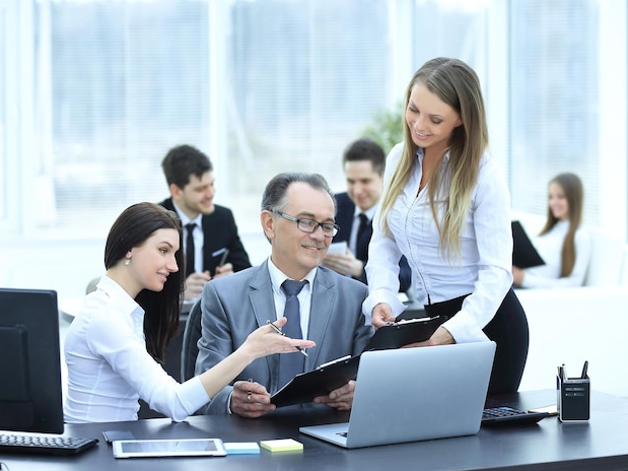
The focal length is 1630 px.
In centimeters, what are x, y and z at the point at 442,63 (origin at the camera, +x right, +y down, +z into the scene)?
(38, -51, 479)

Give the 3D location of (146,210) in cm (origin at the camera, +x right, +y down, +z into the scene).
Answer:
(-48, -7, 471)

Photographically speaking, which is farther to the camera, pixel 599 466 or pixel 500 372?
pixel 500 372

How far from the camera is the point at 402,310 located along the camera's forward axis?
5072 mm

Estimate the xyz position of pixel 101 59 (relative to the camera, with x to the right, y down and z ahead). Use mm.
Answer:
(-1678, -1393, 12896)

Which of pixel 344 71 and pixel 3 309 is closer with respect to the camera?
pixel 3 309

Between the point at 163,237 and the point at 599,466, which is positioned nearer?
the point at 599,466

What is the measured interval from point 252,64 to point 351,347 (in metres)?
8.64

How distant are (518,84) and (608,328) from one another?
4183mm

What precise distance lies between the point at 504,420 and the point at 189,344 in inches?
50.6

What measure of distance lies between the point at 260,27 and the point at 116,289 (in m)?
8.93

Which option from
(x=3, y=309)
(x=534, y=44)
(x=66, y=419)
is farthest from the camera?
(x=534, y=44)

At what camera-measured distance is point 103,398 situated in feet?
14.8

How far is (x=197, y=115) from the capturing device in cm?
1334

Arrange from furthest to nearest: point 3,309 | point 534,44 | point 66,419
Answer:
point 534,44 → point 66,419 → point 3,309

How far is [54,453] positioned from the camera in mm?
3718

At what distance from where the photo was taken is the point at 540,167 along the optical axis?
12347 millimetres

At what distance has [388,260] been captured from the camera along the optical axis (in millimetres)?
5213

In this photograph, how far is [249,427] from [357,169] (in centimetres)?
508

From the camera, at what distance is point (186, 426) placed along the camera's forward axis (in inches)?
163

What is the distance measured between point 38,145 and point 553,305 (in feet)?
18.2

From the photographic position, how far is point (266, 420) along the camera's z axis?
4266mm

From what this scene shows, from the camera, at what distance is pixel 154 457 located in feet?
12.0
